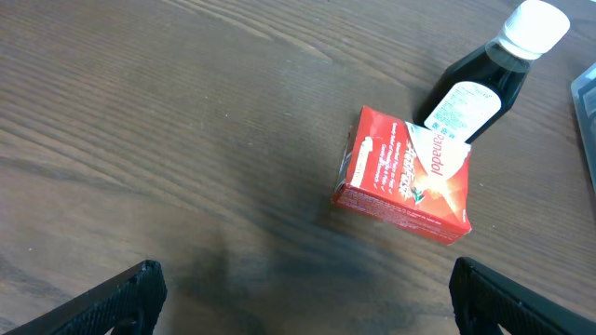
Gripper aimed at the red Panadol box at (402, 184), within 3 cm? no
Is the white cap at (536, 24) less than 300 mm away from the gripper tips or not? yes
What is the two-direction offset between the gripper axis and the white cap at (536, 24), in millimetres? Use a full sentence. Aligning the claw with the white cap at (536, 24) in the gripper's frame takes 138 mm right and 71 mm up.
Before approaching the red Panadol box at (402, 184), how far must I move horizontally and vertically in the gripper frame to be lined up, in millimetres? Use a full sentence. In the gripper's frame, pointing the fingers straight at the red Panadol box at (402, 184) calls for a shift of 66 mm right and 23 mm down.
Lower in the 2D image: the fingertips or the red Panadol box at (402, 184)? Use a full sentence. In the 2D image, the fingertips appear lower than the red Panadol box at (402, 184).
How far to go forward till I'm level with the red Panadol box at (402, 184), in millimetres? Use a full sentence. Measured along the approach axis, the fingertips are short of the red Panadol box at (402, 184) by 99 mm.
